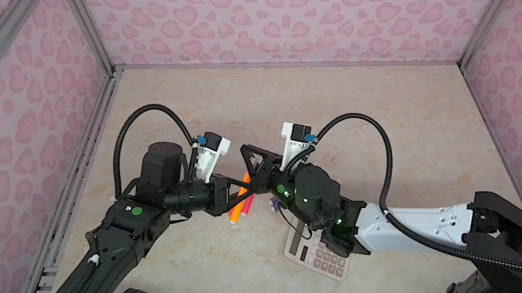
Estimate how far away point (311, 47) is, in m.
1.216
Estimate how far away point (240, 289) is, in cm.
80.9
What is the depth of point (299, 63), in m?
1.268
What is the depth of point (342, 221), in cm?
62.5
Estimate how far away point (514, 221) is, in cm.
47.1
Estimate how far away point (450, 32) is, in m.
1.181
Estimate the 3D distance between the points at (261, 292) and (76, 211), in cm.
50.4
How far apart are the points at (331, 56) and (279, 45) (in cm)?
18.6
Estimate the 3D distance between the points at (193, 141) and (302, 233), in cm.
35.8
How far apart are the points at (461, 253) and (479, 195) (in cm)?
7.8
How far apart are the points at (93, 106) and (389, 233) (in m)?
0.987
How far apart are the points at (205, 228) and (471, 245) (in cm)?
60.7
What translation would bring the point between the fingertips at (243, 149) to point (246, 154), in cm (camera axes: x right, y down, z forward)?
0.6, 1.0, -0.2
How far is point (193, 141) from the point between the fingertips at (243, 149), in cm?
11.7
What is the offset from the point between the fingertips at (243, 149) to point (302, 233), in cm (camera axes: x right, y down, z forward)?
12.8, 20.5, 9.5
